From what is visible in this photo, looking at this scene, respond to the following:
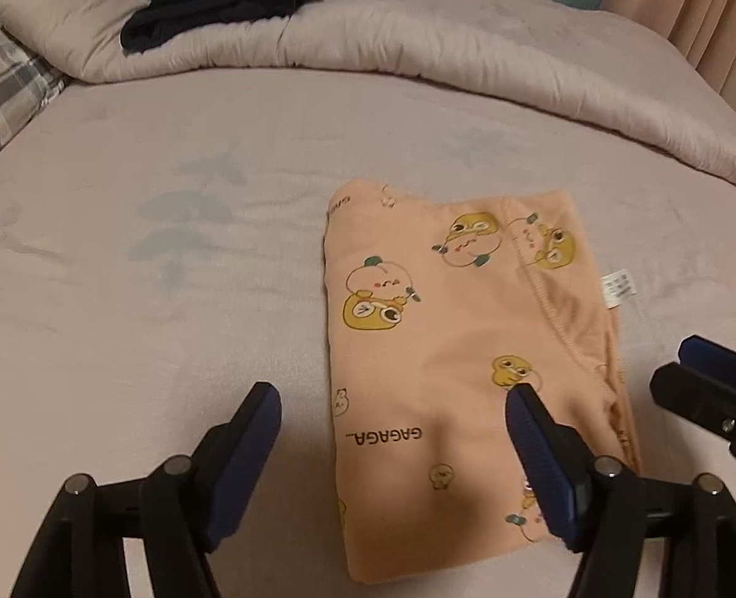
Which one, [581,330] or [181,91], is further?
[181,91]

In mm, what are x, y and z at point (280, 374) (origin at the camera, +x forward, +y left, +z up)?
(208, 49, -42)

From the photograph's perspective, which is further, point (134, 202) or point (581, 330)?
point (134, 202)

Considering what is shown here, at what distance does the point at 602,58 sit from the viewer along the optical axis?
510mm

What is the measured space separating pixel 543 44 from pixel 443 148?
1.189 feet

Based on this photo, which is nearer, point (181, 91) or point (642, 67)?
point (181, 91)

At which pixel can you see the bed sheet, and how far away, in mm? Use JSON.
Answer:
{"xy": [146, 319], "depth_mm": 217}

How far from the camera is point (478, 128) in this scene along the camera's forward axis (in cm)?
38.3

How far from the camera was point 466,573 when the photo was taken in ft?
0.493

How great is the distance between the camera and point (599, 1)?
805 millimetres

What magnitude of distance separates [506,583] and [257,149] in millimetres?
374

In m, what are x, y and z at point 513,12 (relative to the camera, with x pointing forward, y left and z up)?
(0.593, -0.290, 0.598)

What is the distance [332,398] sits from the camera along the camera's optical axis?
0.191m

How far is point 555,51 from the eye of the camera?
1.488 feet

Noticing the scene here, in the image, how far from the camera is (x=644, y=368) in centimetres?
22.3

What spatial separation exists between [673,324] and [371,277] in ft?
0.850

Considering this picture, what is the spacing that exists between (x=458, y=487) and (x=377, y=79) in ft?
1.477

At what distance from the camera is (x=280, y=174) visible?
0.306 meters
